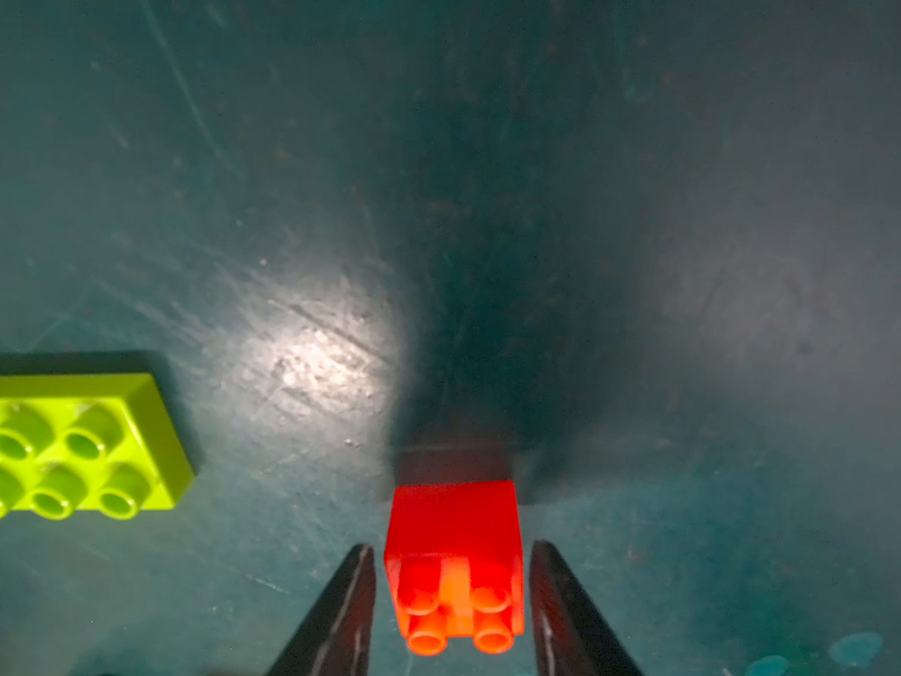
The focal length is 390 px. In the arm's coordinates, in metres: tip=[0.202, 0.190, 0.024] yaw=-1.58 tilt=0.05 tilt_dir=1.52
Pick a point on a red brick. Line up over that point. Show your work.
Red brick: at (453, 517)
Where the gripper would land: (442, 571)
Gap right in the image ≈ 0.003 m
Gap up in the image ≈ 0.012 m
Image right, in the arm's axes = (cos(yaw), sin(yaw)) = (cos(-1.58), sin(-1.58)) = (-0.009, -1.000)
Image up, in the arm's axes = (-sin(yaw), cos(yaw)) = (1.000, -0.009)
Move = gap right * image right + gap up * image up = 0.003 * (-0.009, -1.000) + 0.012 * (1.000, -0.009) = (0.012, -0.003) m
Target = tip + move = (0.202, 0.190) + (0.012, -0.003) = (0.214, 0.187) m
Length of the move = sqrt(0.012^2 + (-0.003)^2) = 0.012 m
Lined up before moving (within 0.02 m)? 0.012 < 0.02, so yes
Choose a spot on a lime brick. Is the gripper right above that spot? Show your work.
Lime brick: at (24, 444)
Where the gripper would land: (442, 571)
Gap right in the image ≈ -0.088 m
Gap up in the image ≈ 0.033 m
Image right, in the arm's axes = (cos(yaw), sin(yaw)) = (cos(-1.58), sin(-1.58)) = (-0.009, -1.000)
Image up, in the arm's axes = (-sin(yaw), cos(yaw)) = (1.000, -0.009)
Move = gap right * image right + gap up * image up = -0.088 * (-0.009, -1.000) + 0.033 * (1.000, -0.009) = (0.034, 0.088) m
Target = tip + move = (0.202, 0.190) + (0.034, 0.088) = (0.236, 0.278) m
Length of the move = sqrt(0.034^2 + 0.088^2) = 0.094 m
Lined up (within 0.02 m)? 0.094 >= 0.02, so no
